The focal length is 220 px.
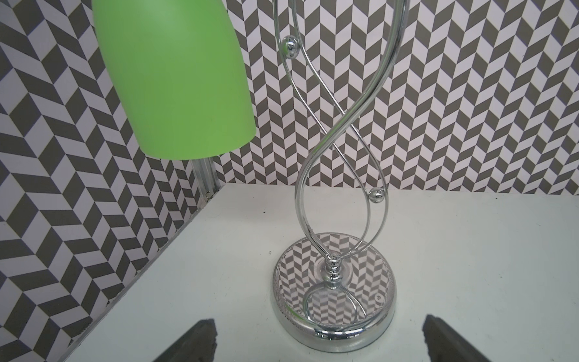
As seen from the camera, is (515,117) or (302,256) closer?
(302,256)

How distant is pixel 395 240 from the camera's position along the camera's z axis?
31.6 cm

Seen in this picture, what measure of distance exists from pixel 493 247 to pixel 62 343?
23.28 inches

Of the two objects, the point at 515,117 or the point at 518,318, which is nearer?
the point at 518,318

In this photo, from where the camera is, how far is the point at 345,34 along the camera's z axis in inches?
14.47

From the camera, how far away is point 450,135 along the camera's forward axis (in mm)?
397

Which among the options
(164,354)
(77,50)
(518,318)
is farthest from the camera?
(77,50)

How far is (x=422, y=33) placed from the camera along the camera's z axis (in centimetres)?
34.8

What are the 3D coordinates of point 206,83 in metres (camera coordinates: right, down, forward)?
(-0.047, -0.052, 0.136)

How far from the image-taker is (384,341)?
0.197m

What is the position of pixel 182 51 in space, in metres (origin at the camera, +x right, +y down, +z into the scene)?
(-0.056, -0.063, 0.127)

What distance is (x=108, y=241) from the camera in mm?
341

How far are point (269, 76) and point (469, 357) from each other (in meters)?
0.435

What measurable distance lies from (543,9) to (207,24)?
477 mm

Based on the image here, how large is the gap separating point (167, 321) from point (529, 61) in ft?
2.041

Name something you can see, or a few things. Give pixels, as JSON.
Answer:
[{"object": "chrome wire stand", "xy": [335, 294]}, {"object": "green glass", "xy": [177, 74]}]

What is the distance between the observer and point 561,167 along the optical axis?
37.6 centimetres

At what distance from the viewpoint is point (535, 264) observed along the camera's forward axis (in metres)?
0.257
